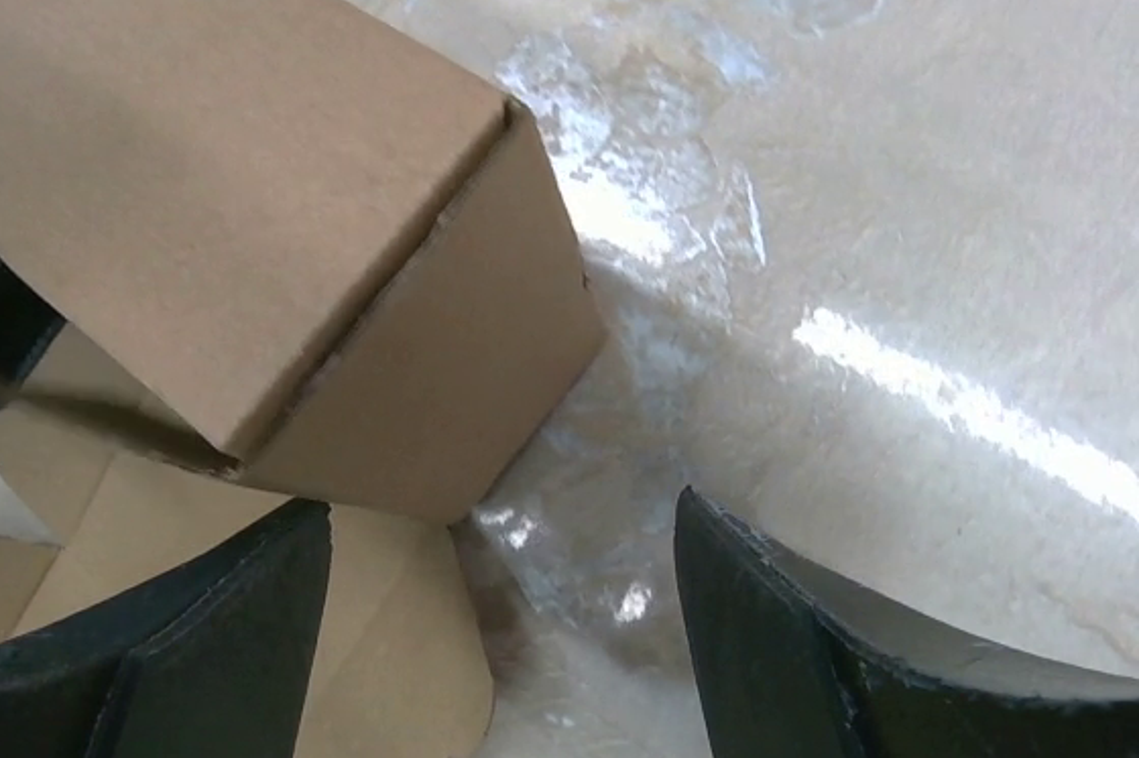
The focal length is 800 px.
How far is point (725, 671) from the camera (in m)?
0.114
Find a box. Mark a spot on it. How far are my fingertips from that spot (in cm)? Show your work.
Where the fingertips would meet: pixel (496, 509), depth ≈ 14.9 cm
Box: pixel (295, 218), depth ≈ 10.3 cm
Forward = object depth − fingertip depth = 10.3 − 14.9 = -4.6 cm
Right of the fingertips ≈ -2.5 cm
Down from the fingertips ≈ -4.3 cm
Straight-line distance = √(forward² + right² + down²) = √((-4.6)² + (-2.5)² + (-4.3)²) = 6.8 cm
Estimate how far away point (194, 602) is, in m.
0.092
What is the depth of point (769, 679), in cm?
9.5
